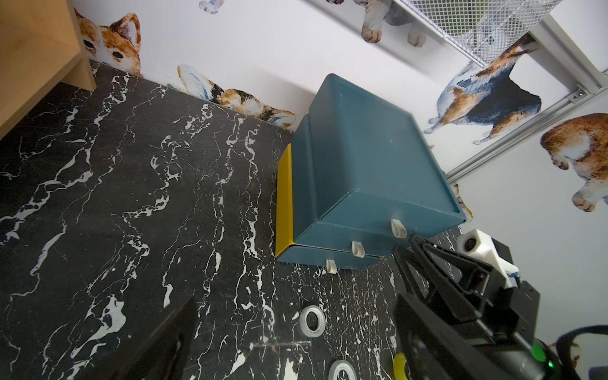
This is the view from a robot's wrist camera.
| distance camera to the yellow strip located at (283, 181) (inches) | 16 |
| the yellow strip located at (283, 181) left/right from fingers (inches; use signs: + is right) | -1 |
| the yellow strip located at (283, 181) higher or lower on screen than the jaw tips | higher |
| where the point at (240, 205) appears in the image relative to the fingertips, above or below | above |
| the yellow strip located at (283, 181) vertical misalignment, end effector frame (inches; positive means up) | -4 |
